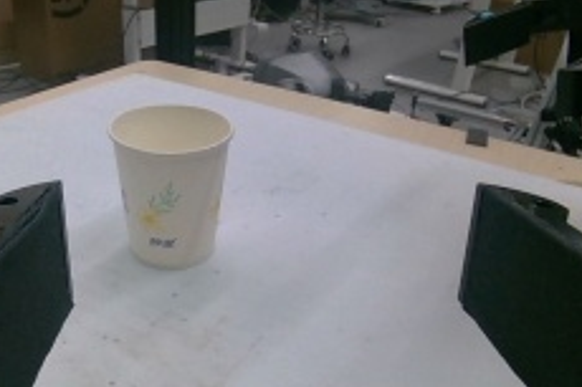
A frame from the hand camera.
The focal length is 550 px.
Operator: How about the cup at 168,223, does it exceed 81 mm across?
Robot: no
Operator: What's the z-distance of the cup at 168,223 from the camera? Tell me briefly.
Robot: In this image, the depth of the cup at 168,223 is roughly 308 mm.
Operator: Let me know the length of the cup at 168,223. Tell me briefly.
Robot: Measured along its longest side, the cup at 168,223 is about 100 mm.
